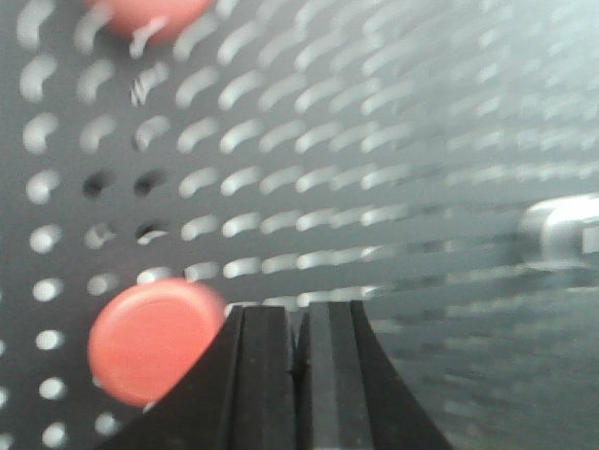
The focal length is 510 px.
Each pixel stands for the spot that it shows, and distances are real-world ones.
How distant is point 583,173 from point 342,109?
158mm

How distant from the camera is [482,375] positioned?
264mm

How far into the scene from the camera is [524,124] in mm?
267

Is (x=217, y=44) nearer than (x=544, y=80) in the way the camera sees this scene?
Yes

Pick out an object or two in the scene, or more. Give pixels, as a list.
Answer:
- red button [151, 339]

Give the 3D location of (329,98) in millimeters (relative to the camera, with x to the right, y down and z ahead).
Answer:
(13, -54, 216)

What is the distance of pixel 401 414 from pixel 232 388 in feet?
0.09

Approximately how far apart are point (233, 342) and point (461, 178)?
18.6 cm

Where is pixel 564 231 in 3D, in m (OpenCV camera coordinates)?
(0.134, 0.003, 0.259)

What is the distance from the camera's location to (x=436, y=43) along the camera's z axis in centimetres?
23.4

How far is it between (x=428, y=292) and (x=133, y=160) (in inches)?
5.89

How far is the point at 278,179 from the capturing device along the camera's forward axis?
0.682ft

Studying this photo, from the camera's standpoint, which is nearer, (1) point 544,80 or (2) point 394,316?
(2) point 394,316

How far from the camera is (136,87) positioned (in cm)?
17.7

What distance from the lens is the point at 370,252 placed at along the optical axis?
0.23m

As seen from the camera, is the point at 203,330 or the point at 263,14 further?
the point at 263,14

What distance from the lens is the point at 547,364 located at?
0.942ft

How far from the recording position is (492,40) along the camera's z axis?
253mm
